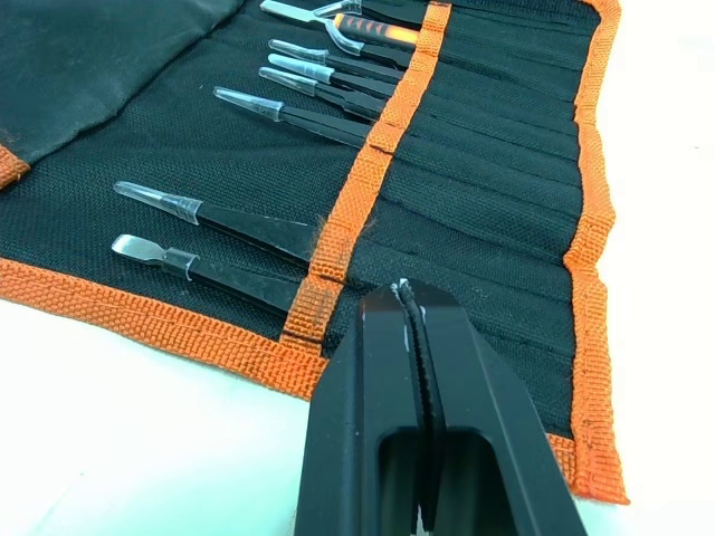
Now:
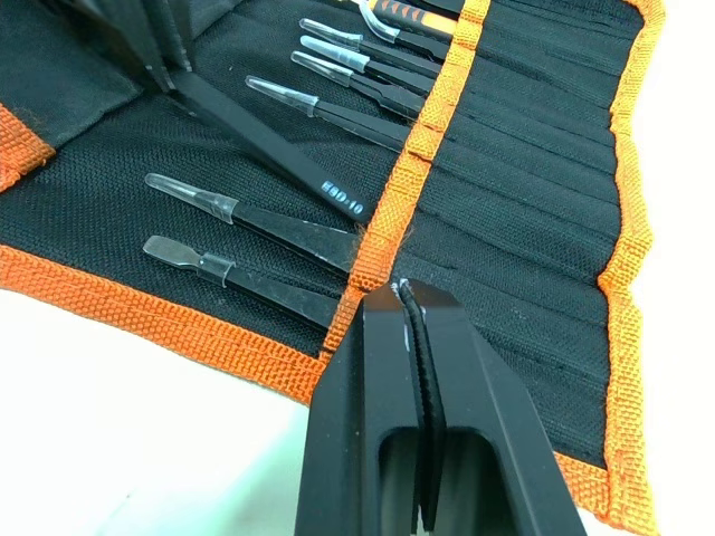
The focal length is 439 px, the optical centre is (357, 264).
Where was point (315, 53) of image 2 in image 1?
[282, 68]
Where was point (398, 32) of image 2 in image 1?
[362, 46]
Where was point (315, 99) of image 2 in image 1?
[280, 104]
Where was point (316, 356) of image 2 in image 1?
[276, 339]
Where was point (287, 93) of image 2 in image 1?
[254, 100]
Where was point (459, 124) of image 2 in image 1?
[421, 122]
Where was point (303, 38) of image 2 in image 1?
[271, 56]
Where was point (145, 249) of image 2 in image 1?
[113, 247]
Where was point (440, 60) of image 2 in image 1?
[404, 68]
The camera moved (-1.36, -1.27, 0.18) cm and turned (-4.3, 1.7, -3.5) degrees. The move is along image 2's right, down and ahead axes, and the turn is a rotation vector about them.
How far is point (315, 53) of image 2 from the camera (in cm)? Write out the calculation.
In image 1: (282, 68)
Lens distortion: small
Without the rotation = (282, 68) rotated by (4.3, -1.7, 3.5) degrees = (279, 21)
Disparity in x = 279 - 315 = -36 px
Pixels from centre = 279 - 357 = -78 px
Depth = (focal length * move right - pixels from centre * move ahead) / disparity = (439 * (-1.36) - (-78) * 0.18) / (-36) = (-597.04 - (-14.04)) / (-36) = -583 / (-36) = 16.2 cm
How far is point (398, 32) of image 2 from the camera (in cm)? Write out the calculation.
In image 1: (362, 46)
Lens distortion: small
Without the rotation = (362, 46) rotated by (4.3, -1.7, 3.5) degrees = (364, 4)
Disparity in x = 364 - 398 = -34 px
Pixels from centre = 364 - 357 = 7 px
Depth = (focal length * move right - pixels from centre * move ahead) / disparity = (439 * (-1.36) - 7 * 0.18) / (-34) = (-597.04 - 1.26) / (-34) = -598.3 / (-34) = 17.6 cm
